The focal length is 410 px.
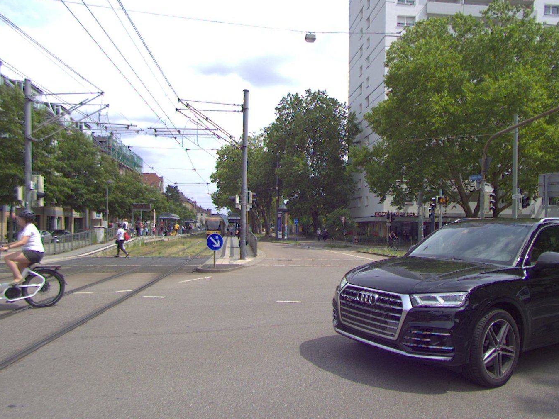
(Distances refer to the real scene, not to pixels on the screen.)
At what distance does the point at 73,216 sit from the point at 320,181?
3956 cm

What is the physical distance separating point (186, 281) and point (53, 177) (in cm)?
3266

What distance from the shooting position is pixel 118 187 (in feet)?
225

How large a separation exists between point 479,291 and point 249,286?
645cm

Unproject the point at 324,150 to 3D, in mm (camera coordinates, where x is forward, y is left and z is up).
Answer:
(57145, -6274, 7884)

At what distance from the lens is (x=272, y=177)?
6834 cm

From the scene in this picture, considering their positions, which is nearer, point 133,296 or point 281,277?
point 133,296

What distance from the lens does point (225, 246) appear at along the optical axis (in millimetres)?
25316

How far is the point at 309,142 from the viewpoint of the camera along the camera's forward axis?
70.3 m

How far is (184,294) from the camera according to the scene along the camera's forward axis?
8.56 meters

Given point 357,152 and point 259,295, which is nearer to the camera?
point 259,295

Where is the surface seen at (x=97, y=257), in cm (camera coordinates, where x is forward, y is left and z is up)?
(1801, 806, -204)

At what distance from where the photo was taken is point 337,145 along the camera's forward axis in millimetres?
64067

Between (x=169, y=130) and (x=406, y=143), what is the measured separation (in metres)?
21.6

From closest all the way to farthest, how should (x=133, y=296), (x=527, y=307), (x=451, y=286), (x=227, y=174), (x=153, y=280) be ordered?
1. (x=451, y=286)
2. (x=527, y=307)
3. (x=133, y=296)
4. (x=153, y=280)
5. (x=227, y=174)

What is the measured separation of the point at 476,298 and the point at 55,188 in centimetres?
3982

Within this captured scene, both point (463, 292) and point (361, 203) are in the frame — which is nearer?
point (463, 292)

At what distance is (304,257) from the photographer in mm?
19633

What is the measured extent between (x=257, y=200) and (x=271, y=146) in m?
18.1

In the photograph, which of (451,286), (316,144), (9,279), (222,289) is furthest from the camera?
(316,144)

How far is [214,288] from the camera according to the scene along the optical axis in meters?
9.24

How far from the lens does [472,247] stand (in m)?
6.21

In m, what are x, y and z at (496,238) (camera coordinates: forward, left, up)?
(6.00, -3.19, -0.41)
